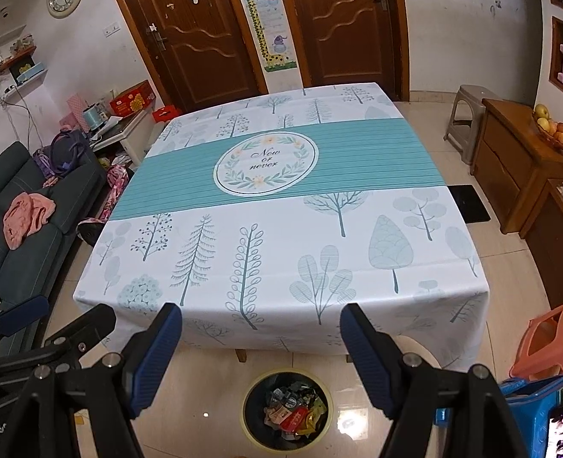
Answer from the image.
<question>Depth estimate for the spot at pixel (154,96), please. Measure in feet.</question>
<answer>6.3 feet.</answer>
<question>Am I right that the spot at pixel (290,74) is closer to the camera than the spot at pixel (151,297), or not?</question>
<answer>Nope.</answer>
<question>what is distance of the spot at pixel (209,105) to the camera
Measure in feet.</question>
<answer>7.4 feet.</answer>
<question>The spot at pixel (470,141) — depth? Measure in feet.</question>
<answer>4.0 feet.</answer>
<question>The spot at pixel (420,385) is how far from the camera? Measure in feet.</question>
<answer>0.2 feet.</answer>
